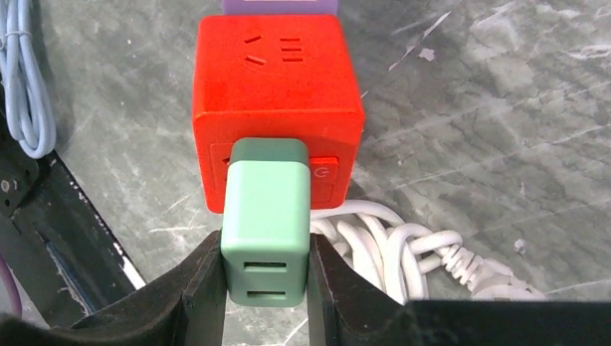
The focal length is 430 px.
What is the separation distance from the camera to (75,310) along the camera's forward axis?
1.154ft

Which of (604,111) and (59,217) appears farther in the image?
(59,217)

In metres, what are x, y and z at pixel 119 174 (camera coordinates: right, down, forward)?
(-0.143, 0.001, 0.326)

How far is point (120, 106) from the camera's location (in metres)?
0.319

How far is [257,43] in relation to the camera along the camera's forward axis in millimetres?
165

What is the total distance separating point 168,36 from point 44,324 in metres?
0.280

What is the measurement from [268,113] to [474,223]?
147 millimetres

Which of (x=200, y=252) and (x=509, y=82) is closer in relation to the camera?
(x=200, y=252)

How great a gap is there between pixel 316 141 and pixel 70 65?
10.76 inches

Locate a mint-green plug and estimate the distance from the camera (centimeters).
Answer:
(266, 213), 12.5 centimeters

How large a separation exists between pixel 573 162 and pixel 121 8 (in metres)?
0.303

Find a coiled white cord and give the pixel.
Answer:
[400, 249]

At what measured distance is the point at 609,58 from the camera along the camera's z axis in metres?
0.208

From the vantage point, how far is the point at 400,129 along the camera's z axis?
246mm

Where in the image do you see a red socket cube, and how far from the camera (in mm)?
[276,80], 152 mm

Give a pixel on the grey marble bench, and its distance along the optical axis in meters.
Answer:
(505,80), 0.225 meters

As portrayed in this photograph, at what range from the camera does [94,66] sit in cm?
32.5

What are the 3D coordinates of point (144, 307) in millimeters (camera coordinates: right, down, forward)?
(-30, 25, 79)

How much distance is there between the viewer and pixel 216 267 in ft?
0.374

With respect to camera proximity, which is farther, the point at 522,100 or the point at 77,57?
the point at 77,57

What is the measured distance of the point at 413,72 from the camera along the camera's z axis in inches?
9.48
